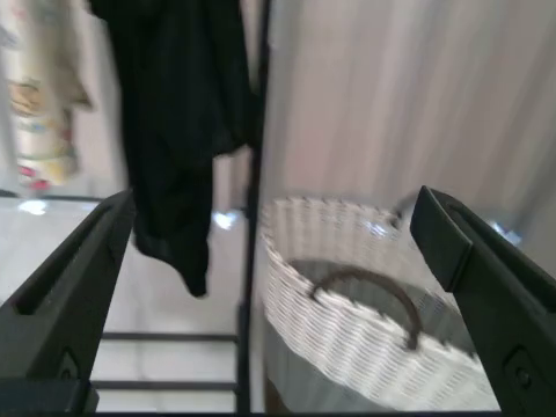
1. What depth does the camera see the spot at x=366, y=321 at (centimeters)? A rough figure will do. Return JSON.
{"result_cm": 50}
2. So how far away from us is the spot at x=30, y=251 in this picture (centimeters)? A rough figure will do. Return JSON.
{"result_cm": 121}
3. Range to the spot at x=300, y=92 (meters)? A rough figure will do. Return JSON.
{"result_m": 1.33}
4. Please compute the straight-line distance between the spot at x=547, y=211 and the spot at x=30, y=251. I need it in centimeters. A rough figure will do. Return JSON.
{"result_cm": 177}
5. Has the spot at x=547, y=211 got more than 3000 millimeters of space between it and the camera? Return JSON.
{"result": false}
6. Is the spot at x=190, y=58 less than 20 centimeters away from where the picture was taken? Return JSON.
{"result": false}
